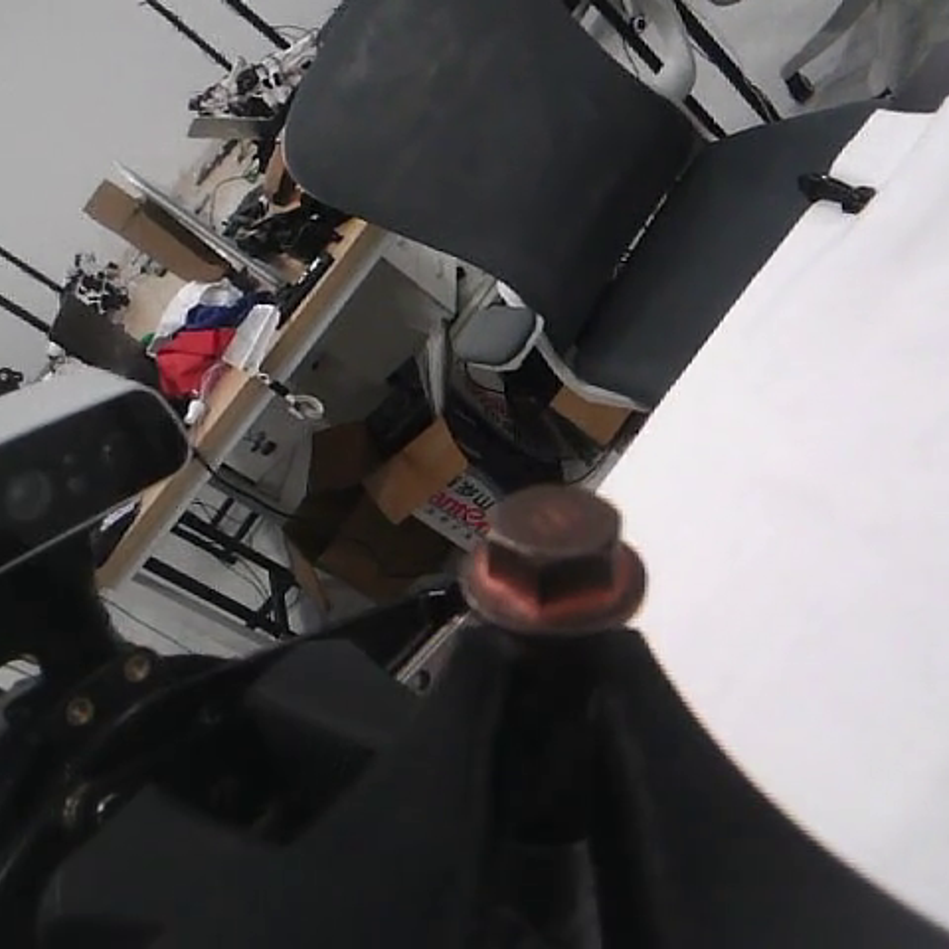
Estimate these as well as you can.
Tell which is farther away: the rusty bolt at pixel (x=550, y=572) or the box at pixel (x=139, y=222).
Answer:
the box
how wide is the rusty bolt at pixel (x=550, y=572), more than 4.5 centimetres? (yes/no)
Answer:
no
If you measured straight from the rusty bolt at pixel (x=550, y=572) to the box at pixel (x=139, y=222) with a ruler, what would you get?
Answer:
1970 millimetres
